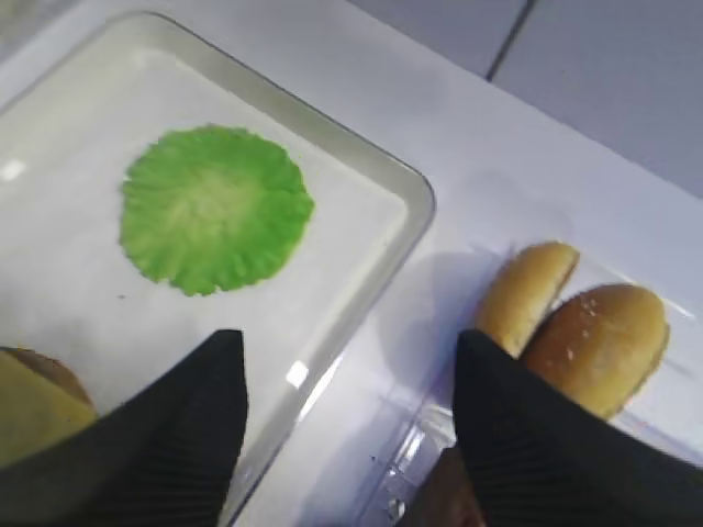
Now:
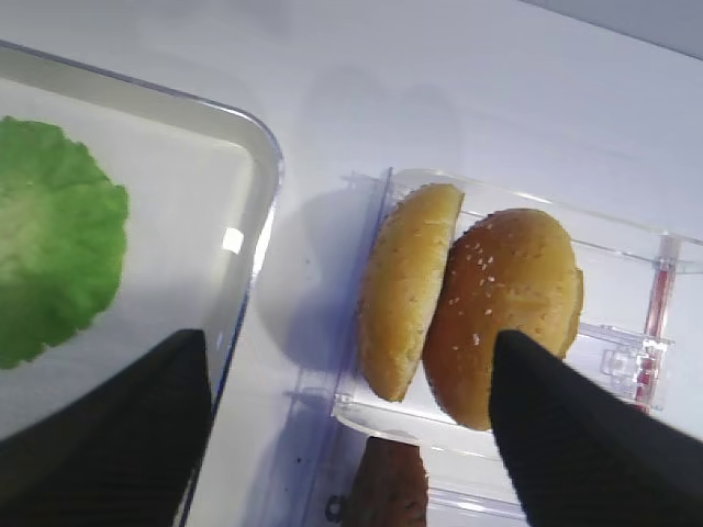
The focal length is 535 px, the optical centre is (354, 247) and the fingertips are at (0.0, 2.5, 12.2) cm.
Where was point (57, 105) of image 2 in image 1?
[291, 138]
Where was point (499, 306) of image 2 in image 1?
[595, 332]
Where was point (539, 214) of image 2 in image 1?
[640, 288]
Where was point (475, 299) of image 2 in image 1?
[575, 326]
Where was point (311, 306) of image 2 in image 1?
[419, 334]
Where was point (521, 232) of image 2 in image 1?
[623, 292]
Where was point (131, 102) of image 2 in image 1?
[341, 148]
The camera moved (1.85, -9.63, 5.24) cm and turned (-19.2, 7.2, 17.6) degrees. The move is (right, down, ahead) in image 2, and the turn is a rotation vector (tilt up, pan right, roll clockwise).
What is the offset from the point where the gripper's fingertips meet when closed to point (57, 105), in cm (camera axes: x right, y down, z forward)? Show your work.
Same point in image 1: (291, 138)
Lens distortion: small
Corrected for the turn = (291, 138) rotated by (19.2, -7.2, -17.6) degrees = (143, -33)
Shift in y = -33 - 105 = -138 px
Pixels from centre = -33 - 247 = -280 px
Depth = (focal length * move down - pixels from centre * move ahead) / shift = (535 * (-9.63) - (-280) * 5.24) / (-138) = (-5152.05 - (-1467.2)) / (-138) = -3684.85 / (-138) = 26.7 cm
Right of the camera ≈ -14.6 cm
Down from the camera ≈ -7.0 cm
From the fingertips = (right, down, depth) - fingertips = (-14.6, -7.0, 26.7) - (0.0, 2.5, 12.2) = (-14.6, -9.5, 14.5) cm
Is that point where the fingertips would close? no
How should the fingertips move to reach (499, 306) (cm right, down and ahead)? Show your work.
Same point in image 1: (595, 332)
Lens distortion: small
Corrected for the turn = (595, 332) rotated by (19.2, -7.2, -17.6) degrees = (510, 88)
Shift in y = 88 - 306 = -218 px
Pixels from centre = 88 - 247 = -159 px
Depth = (focal length * move down - pixels from centre * move ahead) / shift = (535 * (-9.63) - (-159) * 5.24) / (-218) = (-5152.05 - (-833.16)) / (-218) = -4318.89 / (-218) = 19.8 cm
Right of the camera = (x - centre x) * depth / focal length = (499 - 354) * 19.8 / 535 = 5.4 cm
Down from the camera = (y - centre y) * depth / focal length = (306 - 247) * 19.8 / 535 = 2.2 cm
From the fingertips = (right, down, depth) - fingertips = (5.4, 2.2, 19.8) - (0.0, 2.5, 12.2) = (5.4, -0.3, 7.6) cm
Is that point where the fingertips would close? no
